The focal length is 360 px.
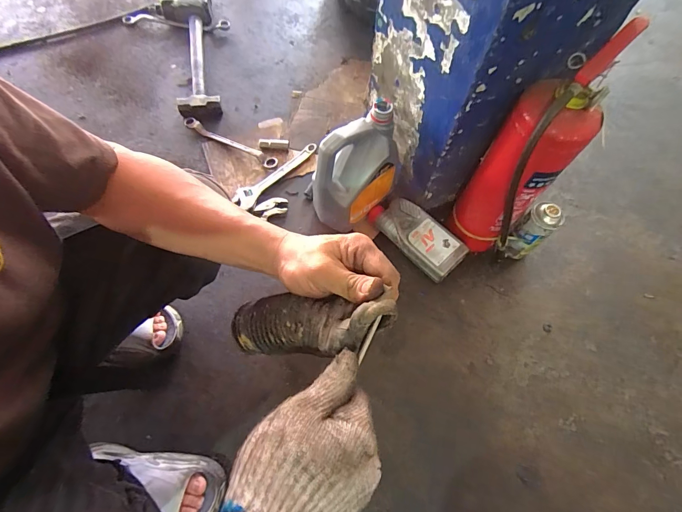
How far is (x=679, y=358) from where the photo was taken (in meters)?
0.804

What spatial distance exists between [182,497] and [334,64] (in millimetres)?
1174

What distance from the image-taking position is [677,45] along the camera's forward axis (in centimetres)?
120.3

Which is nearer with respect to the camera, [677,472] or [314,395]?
[314,395]

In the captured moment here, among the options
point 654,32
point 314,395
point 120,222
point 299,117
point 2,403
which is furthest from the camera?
point 654,32

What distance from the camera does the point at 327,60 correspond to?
1.153 metres

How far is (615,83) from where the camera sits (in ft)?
3.667

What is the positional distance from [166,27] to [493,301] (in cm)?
134.0

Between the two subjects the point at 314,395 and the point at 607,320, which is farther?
the point at 607,320

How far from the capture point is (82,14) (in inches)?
49.36

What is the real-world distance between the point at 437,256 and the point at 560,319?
320mm

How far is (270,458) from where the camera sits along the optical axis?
223 mm

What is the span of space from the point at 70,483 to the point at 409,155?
2.533 ft

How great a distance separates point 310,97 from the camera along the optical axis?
1088mm

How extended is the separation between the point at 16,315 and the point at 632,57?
1626 millimetres

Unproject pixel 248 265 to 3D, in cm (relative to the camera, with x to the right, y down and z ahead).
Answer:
(-9.7, 1.0, 38.1)

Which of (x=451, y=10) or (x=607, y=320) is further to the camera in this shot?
(x=607, y=320)

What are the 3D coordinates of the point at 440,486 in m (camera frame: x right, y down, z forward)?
(0.189, 0.436, 0.687)

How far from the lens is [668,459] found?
2.374 ft

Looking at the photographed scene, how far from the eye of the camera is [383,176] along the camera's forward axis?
0.795 metres

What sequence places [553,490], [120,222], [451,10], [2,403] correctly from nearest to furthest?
[2,403]
[120,222]
[451,10]
[553,490]

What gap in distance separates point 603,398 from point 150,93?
4.615 ft

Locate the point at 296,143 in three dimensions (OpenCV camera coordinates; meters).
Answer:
(-0.124, -0.313, 1.013)
